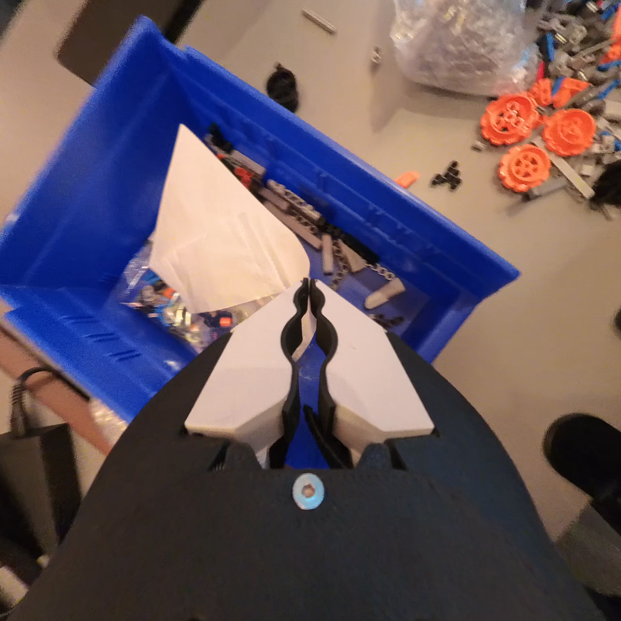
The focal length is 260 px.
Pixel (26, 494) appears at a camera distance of 219 millimetres.
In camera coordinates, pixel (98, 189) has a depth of 201 millimetres.
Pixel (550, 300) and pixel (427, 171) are 162 millimetres apart.
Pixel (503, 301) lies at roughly 240 millimetres from the camera.
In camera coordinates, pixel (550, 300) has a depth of 236 millimetres.
